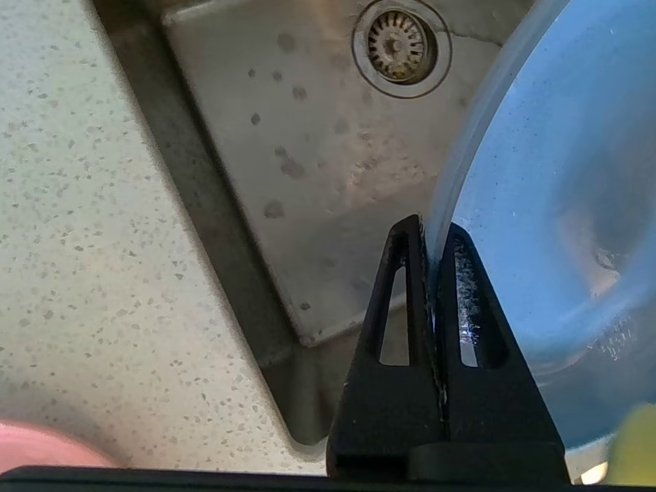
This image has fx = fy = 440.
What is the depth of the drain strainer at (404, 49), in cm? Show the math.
Real size: about 11.9 cm
Endpoints: (352, 49), (450, 49)
Apparent size = 450 - 352 = 98 px
Distance = focal length * real size / apparent size = 440 * 11.9 / 98 = 53.4 cm
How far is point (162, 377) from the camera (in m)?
0.26
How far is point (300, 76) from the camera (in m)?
0.49
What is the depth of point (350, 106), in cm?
50.0
